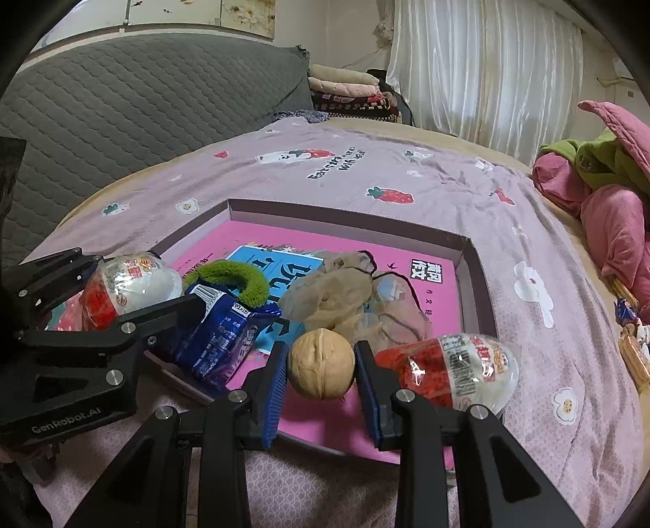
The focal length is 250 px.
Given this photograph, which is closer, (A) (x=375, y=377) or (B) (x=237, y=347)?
(A) (x=375, y=377)

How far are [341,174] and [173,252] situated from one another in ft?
1.07

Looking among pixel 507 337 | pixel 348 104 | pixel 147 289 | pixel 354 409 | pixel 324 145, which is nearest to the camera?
pixel 147 289

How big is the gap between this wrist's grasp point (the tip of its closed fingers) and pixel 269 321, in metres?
0.04

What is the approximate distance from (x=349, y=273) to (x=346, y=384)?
0.211 feet

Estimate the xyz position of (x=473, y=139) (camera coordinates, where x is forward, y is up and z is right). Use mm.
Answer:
(1874, 1477, 1536)

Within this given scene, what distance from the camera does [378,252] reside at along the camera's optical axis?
0.25 metres

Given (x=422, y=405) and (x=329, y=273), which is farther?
(x=329, y=273)

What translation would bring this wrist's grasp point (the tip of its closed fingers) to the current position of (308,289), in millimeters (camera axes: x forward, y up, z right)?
(10, 33, -9)

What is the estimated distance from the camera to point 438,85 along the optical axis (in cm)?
165.0

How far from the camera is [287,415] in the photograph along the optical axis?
0.12 meters

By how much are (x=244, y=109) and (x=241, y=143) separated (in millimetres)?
513

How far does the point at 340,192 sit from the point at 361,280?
0.27 m

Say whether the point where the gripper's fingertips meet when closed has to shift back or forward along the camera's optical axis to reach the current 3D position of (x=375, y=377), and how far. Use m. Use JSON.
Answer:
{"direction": "back", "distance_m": 0.041}

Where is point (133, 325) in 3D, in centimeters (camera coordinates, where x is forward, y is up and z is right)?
(8.2, -1.8, -8.0)

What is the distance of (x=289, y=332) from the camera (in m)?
0.17

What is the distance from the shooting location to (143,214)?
32.0cm

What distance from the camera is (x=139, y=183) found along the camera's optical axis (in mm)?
455

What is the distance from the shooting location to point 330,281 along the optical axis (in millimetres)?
139

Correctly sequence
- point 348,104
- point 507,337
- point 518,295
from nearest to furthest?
1. point 507,337
2. point 518,295
3. point 348,104

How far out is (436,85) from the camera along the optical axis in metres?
1.66

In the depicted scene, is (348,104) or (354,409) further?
(348,104)

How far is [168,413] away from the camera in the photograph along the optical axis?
0.200 ft

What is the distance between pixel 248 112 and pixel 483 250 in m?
1.18

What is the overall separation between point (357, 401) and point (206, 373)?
0.09 m

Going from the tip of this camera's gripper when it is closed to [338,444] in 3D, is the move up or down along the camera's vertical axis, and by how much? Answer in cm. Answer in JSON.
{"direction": "down", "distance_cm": 4.8}

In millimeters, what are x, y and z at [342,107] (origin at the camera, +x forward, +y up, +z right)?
(1477, 1284, 143)
